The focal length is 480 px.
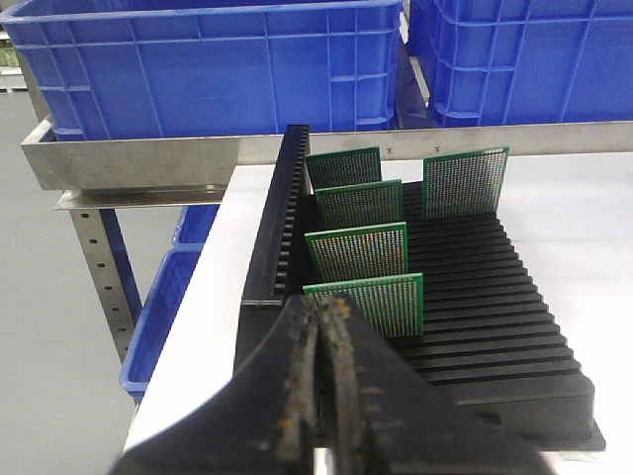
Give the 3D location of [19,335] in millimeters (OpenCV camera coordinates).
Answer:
(-855, 345, 1404)

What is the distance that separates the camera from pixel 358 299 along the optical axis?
0.260m

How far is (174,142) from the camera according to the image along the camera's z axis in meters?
0.580

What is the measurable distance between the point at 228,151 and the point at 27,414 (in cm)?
100.1

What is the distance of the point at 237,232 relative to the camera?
0.466 metres

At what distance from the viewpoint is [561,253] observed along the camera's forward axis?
410 mm

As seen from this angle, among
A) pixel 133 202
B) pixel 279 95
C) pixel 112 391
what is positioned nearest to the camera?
pixel 279 95

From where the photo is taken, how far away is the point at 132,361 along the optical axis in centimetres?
84.0

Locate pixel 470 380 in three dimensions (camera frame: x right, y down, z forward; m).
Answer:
(0.083, 0.090, 0.265)

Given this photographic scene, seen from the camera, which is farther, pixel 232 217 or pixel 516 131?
pixel 516 131

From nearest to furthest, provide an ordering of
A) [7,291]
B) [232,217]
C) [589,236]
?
[589,236], [232,217], [7,291]

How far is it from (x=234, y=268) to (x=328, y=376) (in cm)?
32.0

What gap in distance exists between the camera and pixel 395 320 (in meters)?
0.278

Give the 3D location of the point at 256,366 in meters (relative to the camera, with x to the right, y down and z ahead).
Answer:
(-0.011, 0.027, 0.086)

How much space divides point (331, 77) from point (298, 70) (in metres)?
0.038

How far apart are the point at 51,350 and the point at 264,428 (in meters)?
1.514

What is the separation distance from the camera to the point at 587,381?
0.831ft

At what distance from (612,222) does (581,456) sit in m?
0.262

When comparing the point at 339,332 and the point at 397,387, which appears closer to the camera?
the point at 397,387

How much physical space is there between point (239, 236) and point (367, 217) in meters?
0.151

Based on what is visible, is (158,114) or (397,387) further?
(158,114)

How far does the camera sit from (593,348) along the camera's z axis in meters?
0.319

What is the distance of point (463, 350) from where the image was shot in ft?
0.921
